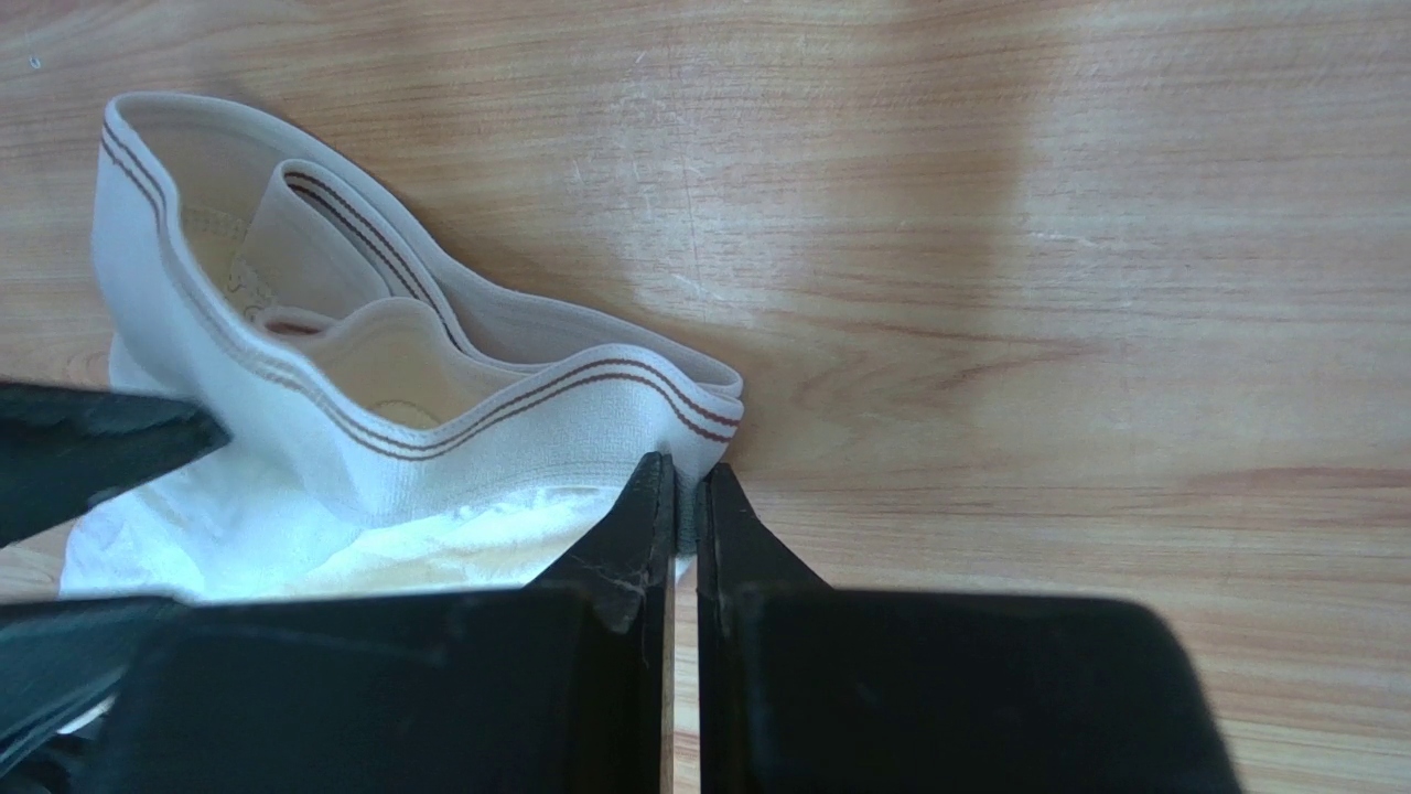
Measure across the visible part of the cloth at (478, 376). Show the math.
Actual size ≈ 13.2 cm
Opposite edges: (113, 344), (740, 400)
Apparent size = √((740 - 113)² + (400 - 344)²) = 629 px
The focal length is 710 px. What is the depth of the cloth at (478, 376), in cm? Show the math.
Distance = focal length × actual size / apparent size = 710 × 13.2 / 629 = 14.9 cm
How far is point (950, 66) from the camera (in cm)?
10.9
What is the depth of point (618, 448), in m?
0.145
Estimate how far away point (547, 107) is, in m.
0.131
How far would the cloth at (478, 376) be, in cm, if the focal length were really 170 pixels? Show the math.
Distance = focal length × actual size / apparent size = 170 × 13.2 / 629 = 3.6 cm
